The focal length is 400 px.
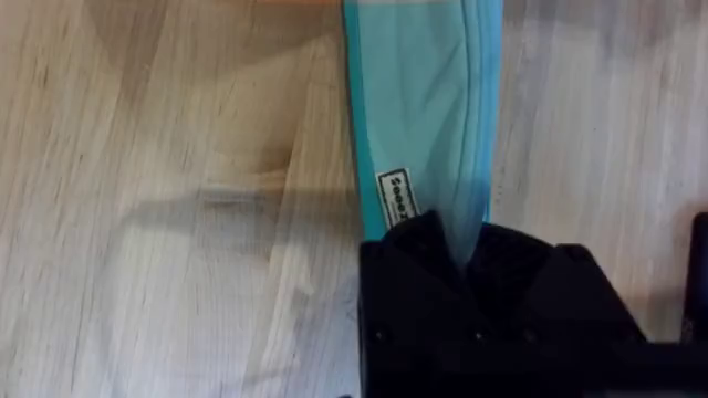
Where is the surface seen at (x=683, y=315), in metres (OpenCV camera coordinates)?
(0.232, 0.079, 0.281)

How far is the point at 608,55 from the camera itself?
0.952ft

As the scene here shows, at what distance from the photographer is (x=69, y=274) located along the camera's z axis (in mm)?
226

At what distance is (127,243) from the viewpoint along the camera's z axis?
23.2 centimetres

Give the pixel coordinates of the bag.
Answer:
(426, 111)

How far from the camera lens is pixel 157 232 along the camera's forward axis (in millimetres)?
235

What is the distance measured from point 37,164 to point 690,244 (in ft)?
1.406

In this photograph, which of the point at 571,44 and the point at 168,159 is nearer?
the point at 168,159

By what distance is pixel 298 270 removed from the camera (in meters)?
0.245

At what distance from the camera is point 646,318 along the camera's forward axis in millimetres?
277

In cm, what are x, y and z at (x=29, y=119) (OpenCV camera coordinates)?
(-18.4, -4.8, 23.0)

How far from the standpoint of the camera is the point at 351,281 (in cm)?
24.9

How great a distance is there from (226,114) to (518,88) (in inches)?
7.70

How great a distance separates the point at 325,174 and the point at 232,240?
0.227 ft

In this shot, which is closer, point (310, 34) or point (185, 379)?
point (185, 379)

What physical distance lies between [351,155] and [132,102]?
0.134m

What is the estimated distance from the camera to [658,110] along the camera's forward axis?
293mm
